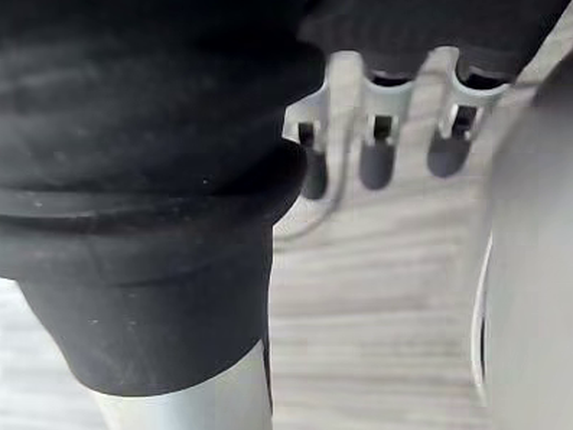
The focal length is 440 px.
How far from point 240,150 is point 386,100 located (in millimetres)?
92

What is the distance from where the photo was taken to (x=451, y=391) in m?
0.60

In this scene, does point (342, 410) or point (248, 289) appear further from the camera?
point (342, 410)

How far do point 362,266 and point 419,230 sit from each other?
11.3 centimetres

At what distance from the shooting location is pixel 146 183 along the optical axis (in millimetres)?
50

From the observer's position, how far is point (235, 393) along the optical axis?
0.217 ft

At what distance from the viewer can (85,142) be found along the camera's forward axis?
4.7 centimetres

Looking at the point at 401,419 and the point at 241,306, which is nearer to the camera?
the point at 241,306

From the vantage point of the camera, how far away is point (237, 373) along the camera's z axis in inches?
2.56

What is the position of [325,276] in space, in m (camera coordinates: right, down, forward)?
(0.068, 0.106, 0.751)

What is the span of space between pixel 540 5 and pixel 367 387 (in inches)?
26.67

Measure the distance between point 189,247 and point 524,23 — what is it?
0.07 metres

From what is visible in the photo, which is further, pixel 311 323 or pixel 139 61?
pixel 311 323

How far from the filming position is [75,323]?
5.7 centimetres

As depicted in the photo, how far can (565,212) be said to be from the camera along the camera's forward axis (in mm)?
132

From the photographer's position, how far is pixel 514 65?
0.10m

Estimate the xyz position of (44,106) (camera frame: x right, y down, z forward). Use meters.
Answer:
(-0.023, -0.010, 0.046)

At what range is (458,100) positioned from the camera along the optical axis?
12.2 cm

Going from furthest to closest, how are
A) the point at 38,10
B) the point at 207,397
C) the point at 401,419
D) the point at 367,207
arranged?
the point at 367,207 > the point at 401,419 > the point at 207,397 > the point at 38,10

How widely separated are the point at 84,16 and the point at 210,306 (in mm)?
34

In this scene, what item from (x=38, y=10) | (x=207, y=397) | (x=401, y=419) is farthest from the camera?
(x=401, y=419)

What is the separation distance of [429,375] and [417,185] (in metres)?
0.29

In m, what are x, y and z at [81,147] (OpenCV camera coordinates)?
(-0.020, -0.007, 0.047)
